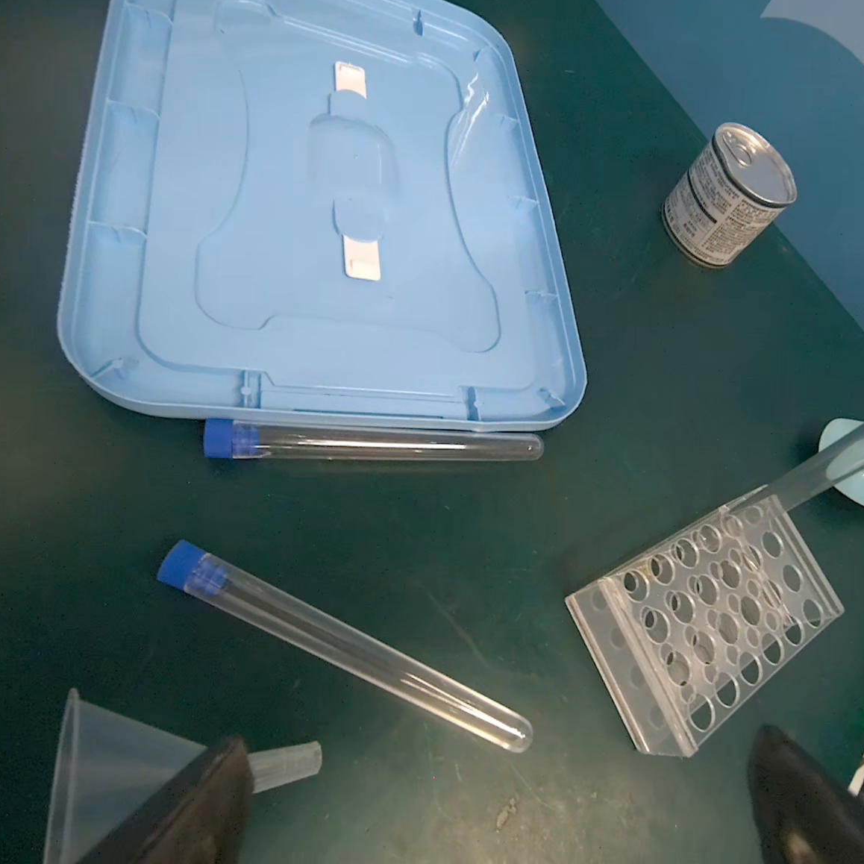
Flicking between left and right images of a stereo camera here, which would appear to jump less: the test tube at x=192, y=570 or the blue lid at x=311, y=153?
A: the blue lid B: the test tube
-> A
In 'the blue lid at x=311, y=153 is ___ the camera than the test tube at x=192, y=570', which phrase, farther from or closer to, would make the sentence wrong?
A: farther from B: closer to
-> B
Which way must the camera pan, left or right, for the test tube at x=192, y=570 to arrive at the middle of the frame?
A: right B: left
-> B
